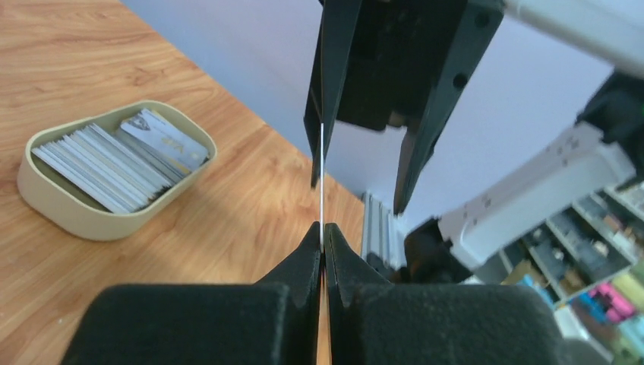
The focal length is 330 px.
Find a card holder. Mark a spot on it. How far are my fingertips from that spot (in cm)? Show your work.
Where the fingertips would meet: pixel (326, 226), depth ~ 14.9 cm
Card holder: pixel (52, 195), depth ~ 23.9 cm
Forward = object depth - fingertip depth = 23.9 - 14.9 = 9.0 cm
Right of the fingertips ~ -20.2 cm
Down from the fingertips ~ -1.1 cm
Total distance = sqrt(forward**2 + right**2 + down**2) = sqrt(9.0**2 + (-20.2)**2 + (-1.1)**2) = 22.1 cm
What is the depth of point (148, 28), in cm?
57.7
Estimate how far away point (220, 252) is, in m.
0.355
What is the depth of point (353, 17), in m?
0.180
